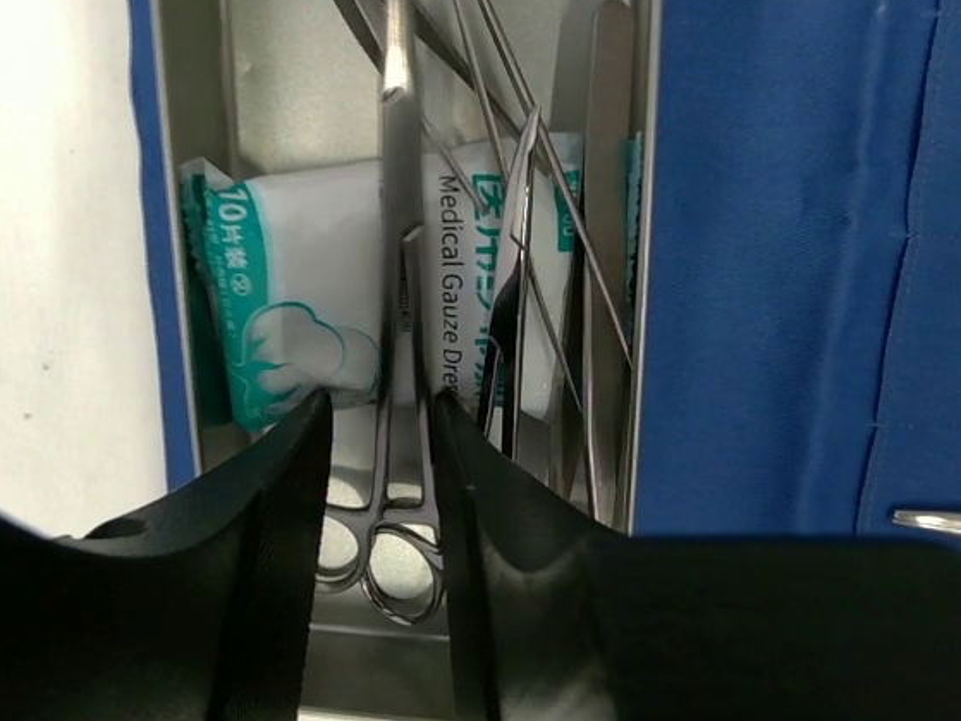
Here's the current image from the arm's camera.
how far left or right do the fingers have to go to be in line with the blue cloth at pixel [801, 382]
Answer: 9 cm right
